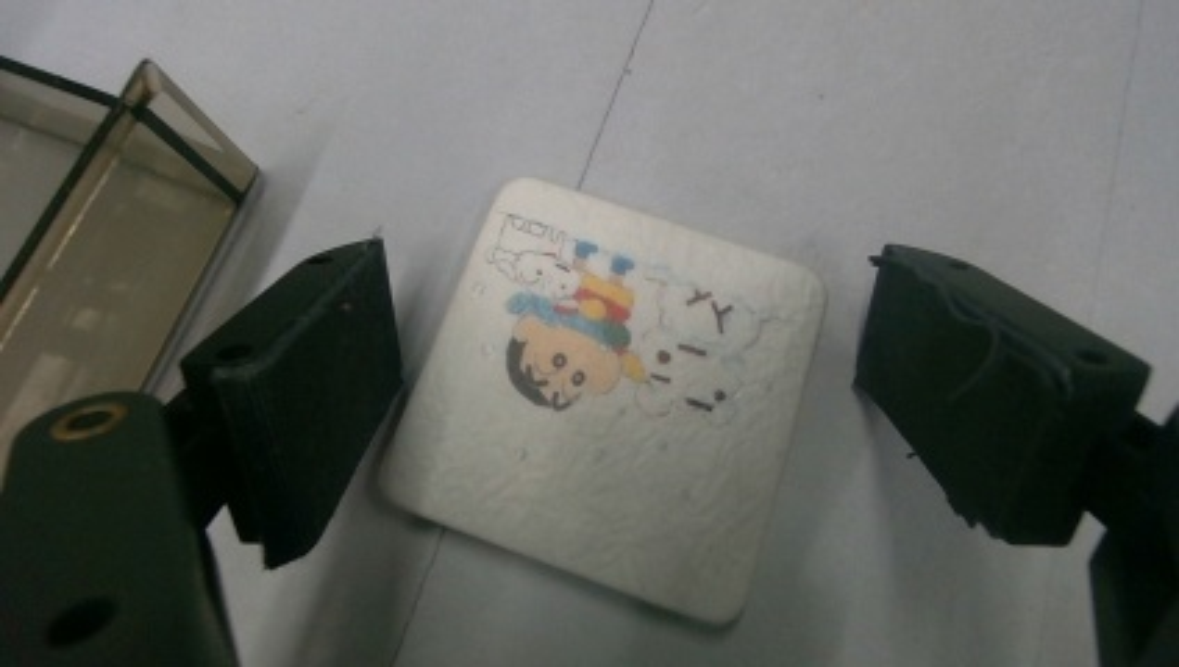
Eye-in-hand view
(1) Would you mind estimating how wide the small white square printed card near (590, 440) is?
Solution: Something like 5.7 centimetres.
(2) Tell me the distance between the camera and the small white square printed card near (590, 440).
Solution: 9.1 centimetres.
